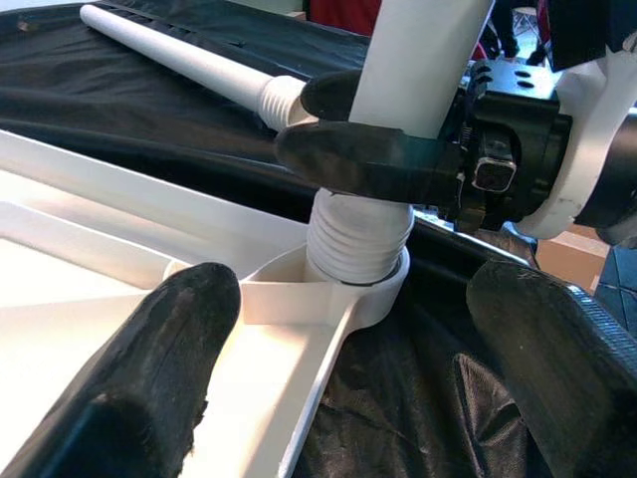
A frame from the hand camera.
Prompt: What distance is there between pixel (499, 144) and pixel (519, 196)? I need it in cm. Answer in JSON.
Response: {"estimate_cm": 2.0}

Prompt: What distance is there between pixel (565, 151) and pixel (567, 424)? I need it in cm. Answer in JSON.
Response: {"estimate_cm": 9.1}

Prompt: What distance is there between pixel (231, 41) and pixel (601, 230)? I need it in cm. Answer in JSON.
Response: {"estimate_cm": 45.1}

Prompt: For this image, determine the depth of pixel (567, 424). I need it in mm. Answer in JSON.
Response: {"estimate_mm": 67}

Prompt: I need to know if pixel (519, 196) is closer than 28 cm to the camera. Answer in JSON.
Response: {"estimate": true}

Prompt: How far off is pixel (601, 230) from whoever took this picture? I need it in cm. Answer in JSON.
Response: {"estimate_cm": 14.9}

